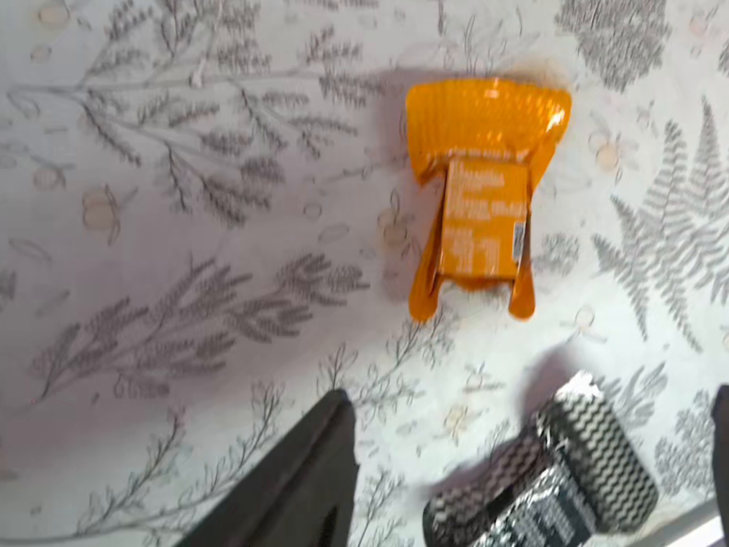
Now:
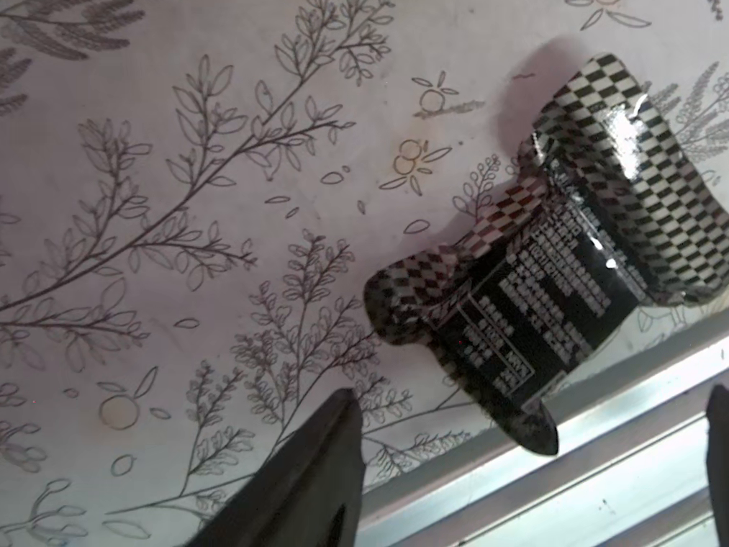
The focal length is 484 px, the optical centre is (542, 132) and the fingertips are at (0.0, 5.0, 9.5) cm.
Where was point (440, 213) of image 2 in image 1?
[468, 458]
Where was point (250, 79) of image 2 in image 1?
[366, 360]
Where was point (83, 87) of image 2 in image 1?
[263, 360]
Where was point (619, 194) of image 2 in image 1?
[584, 457]
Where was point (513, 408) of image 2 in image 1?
out of view
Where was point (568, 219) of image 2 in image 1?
[553, 472]
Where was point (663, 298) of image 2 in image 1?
[606, 529]
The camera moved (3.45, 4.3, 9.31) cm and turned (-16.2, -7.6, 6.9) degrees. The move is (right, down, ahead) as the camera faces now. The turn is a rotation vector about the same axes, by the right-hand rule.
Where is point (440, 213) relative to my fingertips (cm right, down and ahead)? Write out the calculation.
Same point in image 1: (468, 458)
Lens distortion: small
Corrected for the turn = (468, 458) rotated by (16.2, 7.6, -6.9) degrees = (565, 288)
Disparity in x = 565 - 440 = 125 px
Pixels from centre = 565 - 542 = 23 px
Depth = (focal length * move right - pixels from centre * move ahead) / disparity = (484 * 3.45 - 23 * 9.31) / 125 = (1669.8 - 214.13) / 125 = 1455.67 / 125 = 11.6 cm
Right of the camera ≈ -2.5 cm
Down from the camera ≈ 1.8 cm
Offset = (right, down, depth) - fingertips = (-2.5, 1.8, 11.6) - (0.0, 5.0, 9.5) = (-2.5, -3.2, 2.1) cm
Between the fingers? no
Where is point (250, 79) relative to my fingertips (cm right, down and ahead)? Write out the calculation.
Same point in image 1: (366, 360)
Lens distortion: small
Corrected for the turn = (366, 360) rotated by (16.2, 7.6, -6.9) degrees = (465, 217)
Disparity in x = 465 - 250 = 215 px
Pixels from centre = 465 - 542 = -77 px
Depth = (focal length * move right - pixels from centre * move ahead) / disparity = (484 * 3.45 - (-77) * 9.31) / 215 = (1669.8 - (-716.87)) / 215 = 2386.67 / 215 = 11.1 cm
Right of the camera = (x - centre x) * depth / focal length = (250 - 542) * 11.1 / 484 = -6.7 cm
Down from the camera = (y - centre y) * depth / focal length = (79 - 132) * 11.1 / 484 = -1.2 cm
Offset = (right, down, depth) - fingertips = (-6.7, -1.2, 11.1) - (0.0, 5.0, 9.5) = (-6.7, -6.2, 1.6) cm
Between the fingers? no
